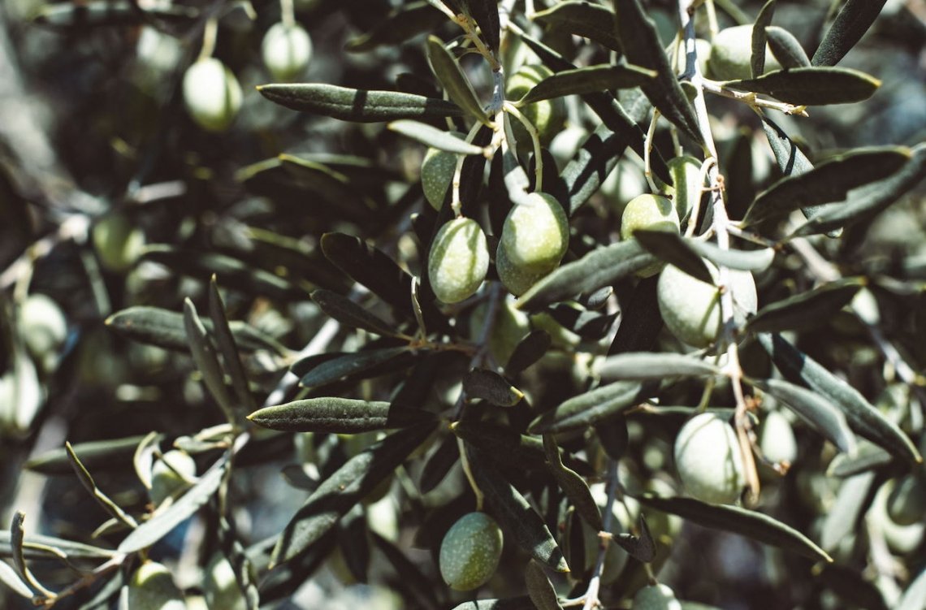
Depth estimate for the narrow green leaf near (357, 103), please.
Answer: approximately 275 mm
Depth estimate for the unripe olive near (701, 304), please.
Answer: approximately 238 mm
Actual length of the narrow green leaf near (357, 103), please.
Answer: approximately 52 mm
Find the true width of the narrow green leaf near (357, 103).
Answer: approximately 8 mm
